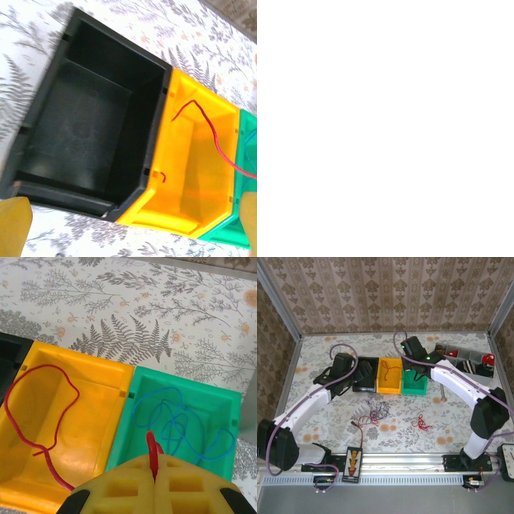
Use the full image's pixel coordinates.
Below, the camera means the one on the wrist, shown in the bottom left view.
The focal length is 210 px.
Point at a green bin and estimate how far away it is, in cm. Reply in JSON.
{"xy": [222, 404], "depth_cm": 24.7}
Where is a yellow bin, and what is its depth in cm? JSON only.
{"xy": [94, 412], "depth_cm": 28.9}
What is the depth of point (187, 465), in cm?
7.8
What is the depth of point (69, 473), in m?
0.26
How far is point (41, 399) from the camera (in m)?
0.26
